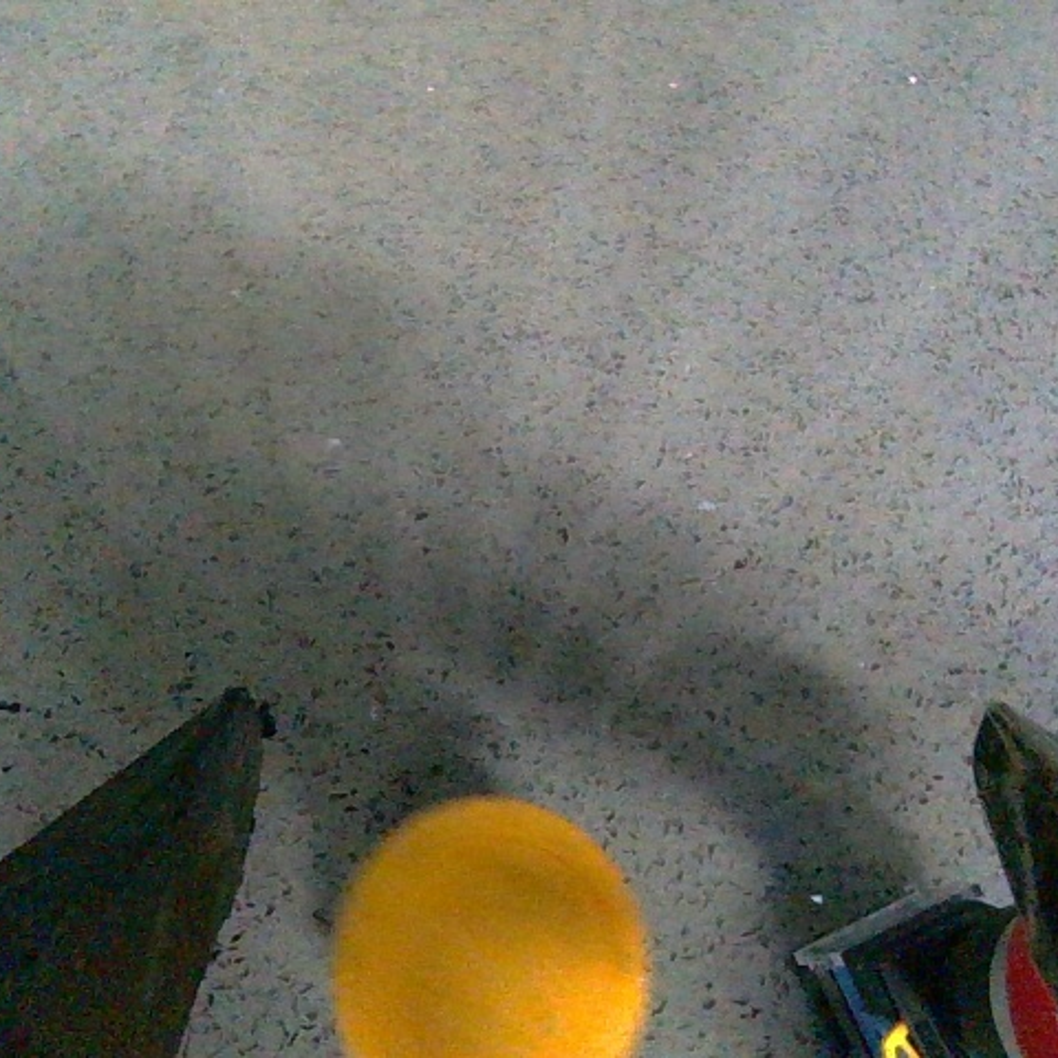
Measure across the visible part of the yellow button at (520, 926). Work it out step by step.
Actual size ≈ 3.8 cm
Opposite edges: (336, 926), (642, 926)
Size in the image = 642 - 336 = 306 px
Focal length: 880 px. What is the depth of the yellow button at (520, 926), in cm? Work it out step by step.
Depth = focal length · actual size / size in the image = 880 · 3.8 / 306 = 10.9 cm
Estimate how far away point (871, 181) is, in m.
0.288
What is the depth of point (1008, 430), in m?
0.242
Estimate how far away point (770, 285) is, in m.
0.260
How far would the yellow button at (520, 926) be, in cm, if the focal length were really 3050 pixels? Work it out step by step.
Depth = focal length · actual size / size in the image = 3050 · 3.8 / 306 = 37.9 cm
